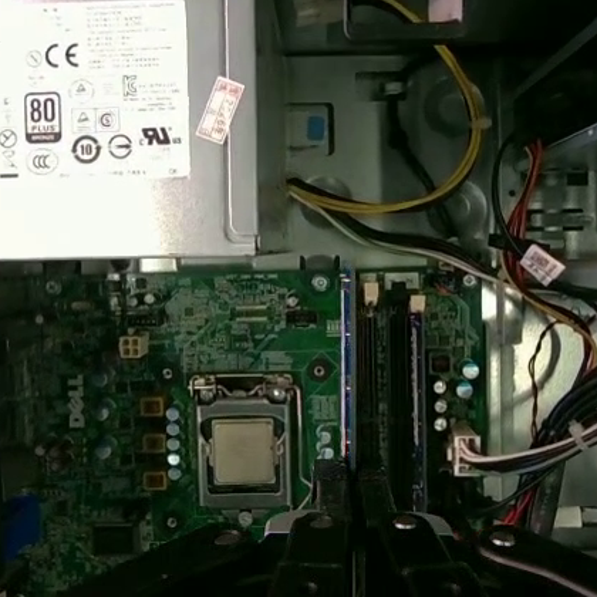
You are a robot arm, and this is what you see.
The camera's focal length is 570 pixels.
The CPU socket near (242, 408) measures 4 cm across.
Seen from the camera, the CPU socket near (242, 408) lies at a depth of 27 cm.
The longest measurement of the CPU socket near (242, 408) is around 6 cm.
